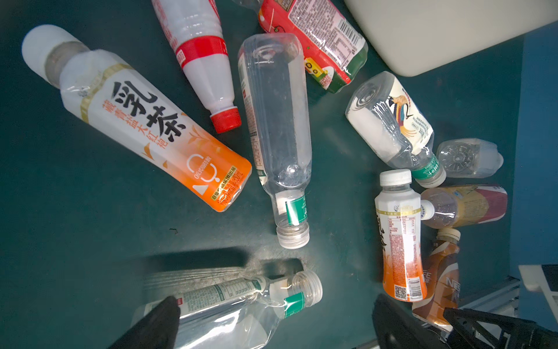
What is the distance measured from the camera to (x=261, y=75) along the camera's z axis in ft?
0.57

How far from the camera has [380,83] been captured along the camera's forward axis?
0.24 meters

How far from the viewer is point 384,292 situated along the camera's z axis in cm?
34.6

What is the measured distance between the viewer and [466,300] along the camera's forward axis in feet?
1.45

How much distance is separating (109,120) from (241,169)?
0.11m

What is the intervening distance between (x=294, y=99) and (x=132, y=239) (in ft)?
0.69

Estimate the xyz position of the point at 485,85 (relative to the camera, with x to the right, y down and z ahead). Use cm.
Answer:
(43.8, -19.9, 40.8)

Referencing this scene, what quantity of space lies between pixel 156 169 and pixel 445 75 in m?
0.50

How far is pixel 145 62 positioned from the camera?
0.645 ft

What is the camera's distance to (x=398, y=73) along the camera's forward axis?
0.30m

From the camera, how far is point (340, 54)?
8.27 inches

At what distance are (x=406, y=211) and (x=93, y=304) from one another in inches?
15.07

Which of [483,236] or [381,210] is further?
[483,236]

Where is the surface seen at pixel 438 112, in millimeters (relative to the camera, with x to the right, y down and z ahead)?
(302, -129, 363)

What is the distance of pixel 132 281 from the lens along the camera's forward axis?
20.7 cm

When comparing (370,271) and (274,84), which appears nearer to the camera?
(274,84)

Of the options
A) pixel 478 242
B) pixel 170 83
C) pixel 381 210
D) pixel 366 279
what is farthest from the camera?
pixel 478 242
